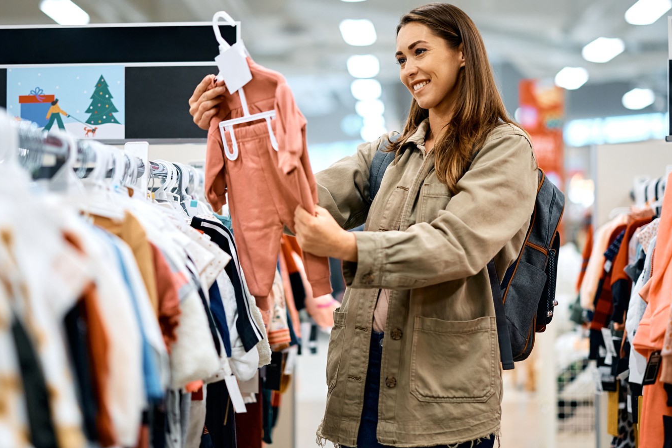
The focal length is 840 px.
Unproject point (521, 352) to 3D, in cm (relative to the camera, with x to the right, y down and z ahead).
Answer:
(49, 34, 220)

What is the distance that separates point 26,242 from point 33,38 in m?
2.79

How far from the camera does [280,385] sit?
380 cm

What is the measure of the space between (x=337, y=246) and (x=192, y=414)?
79 cm

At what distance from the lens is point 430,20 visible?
2108mm

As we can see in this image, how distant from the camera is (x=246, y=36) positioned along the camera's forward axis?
12204mm

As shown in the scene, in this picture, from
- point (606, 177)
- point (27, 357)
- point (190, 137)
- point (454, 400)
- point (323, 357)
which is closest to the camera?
point (27, 357)

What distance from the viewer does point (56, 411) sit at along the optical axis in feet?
4.22

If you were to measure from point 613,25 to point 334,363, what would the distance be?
10826 mm

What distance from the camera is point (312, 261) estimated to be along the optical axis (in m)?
2.10

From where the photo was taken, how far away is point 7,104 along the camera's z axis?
386cm

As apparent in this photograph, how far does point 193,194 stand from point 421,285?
4.41 feet

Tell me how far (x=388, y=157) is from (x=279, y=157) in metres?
0.47

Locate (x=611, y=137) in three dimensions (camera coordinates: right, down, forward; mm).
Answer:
(4677, -1473, 14105)

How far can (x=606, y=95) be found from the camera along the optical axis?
14180mm

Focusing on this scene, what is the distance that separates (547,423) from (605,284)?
2012mm

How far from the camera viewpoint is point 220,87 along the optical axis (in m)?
2.08

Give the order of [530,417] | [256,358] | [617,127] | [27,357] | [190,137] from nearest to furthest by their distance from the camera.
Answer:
[27,357] → [256,358] → [190,137] → [530,417] → [617,127]

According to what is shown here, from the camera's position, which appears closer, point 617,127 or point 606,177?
point 606,177

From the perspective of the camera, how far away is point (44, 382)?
1293 millimetres

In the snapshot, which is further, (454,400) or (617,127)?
(617,127)

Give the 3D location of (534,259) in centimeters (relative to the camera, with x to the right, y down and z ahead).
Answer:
(52, 9, 220)

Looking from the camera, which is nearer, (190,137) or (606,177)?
(190,137)
